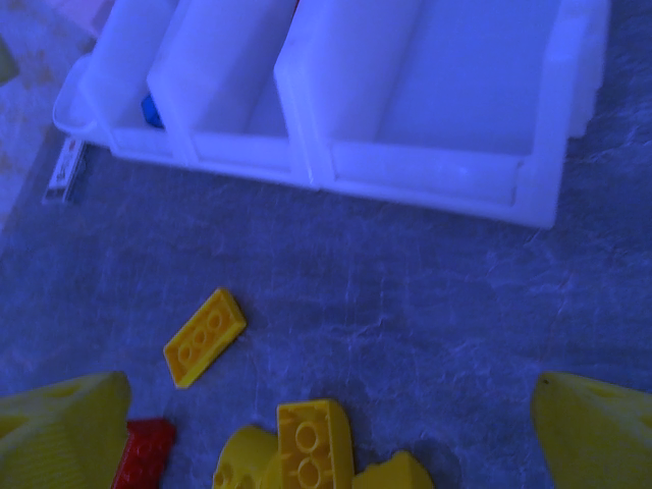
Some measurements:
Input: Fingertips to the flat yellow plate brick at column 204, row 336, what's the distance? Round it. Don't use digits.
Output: twenty centimetres
